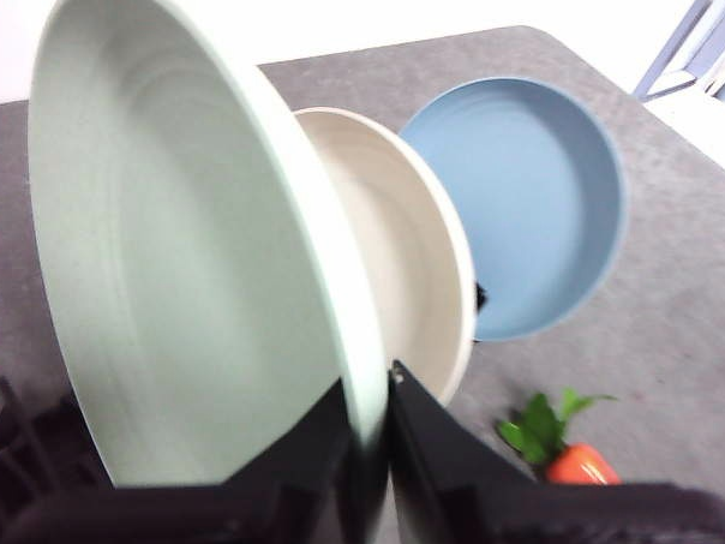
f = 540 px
In this image, is the surface at (573, 539) over 40 millimetres away from the camera?

yes

Which has more distance from the camera: the surface at (202, 77) or the surface at (375, 82)?

It's the surface at (375, 82).

which is deeper the surface at (55, 12) or the surface at (337, 304)

I think the surface at (55, 12).

How far off is the surface at (503, 310) from whoever took this picture?

Somewhere near 425 millimetres.

need distance the surface at (375, 82) to the surface at (503, 310)

Just about 390 millimetres.

the depth at the surface at (261, 226)?

157 millimetres or so.

